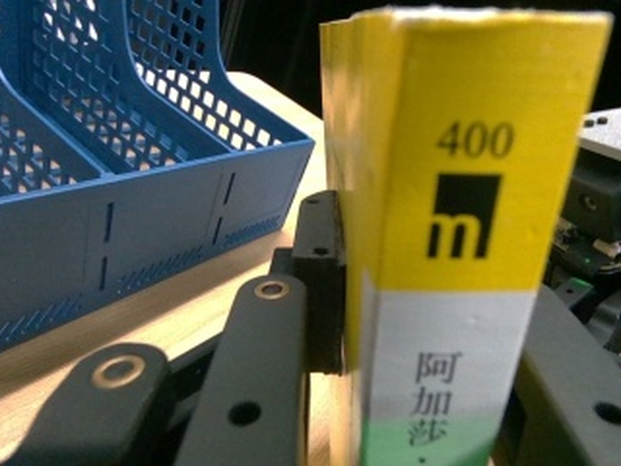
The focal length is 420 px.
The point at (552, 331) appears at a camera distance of 62 millimetres.
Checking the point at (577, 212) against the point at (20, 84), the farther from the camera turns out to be the point at (20, 84).
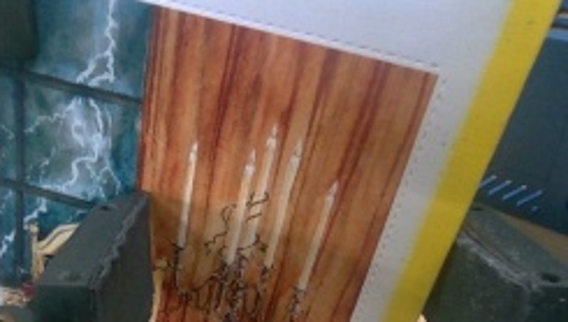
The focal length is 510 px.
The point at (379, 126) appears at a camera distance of 78 millimetres.
